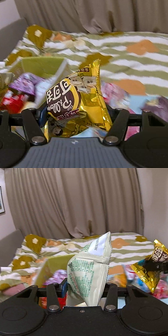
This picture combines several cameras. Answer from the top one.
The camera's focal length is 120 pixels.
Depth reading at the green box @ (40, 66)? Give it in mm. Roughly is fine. 494 mm
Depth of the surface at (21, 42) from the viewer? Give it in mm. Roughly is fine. 1325 mm
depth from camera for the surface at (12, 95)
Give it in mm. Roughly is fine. 403 mm
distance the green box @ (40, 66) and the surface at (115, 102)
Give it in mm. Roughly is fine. 334 mm
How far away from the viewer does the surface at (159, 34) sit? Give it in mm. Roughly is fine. 1022 mm
